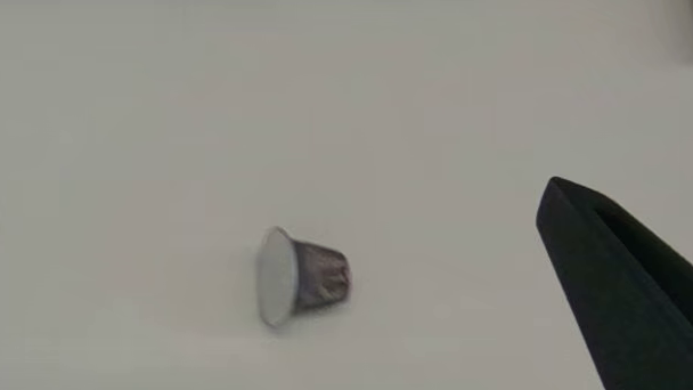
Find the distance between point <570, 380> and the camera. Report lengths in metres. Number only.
0.293

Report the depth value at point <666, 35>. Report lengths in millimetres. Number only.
353

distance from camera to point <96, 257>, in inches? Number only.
11.4

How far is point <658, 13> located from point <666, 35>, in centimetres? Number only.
1.2

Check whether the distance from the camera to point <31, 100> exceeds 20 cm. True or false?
true

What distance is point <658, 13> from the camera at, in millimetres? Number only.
357

